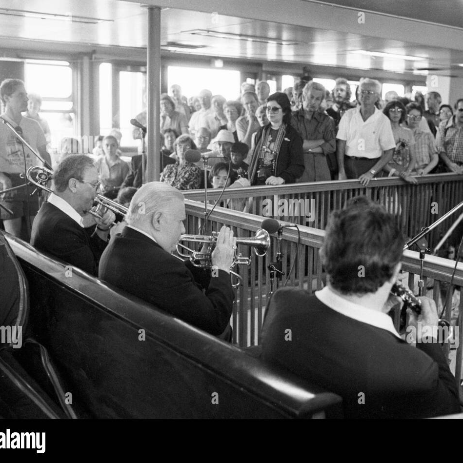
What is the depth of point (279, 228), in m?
3.11
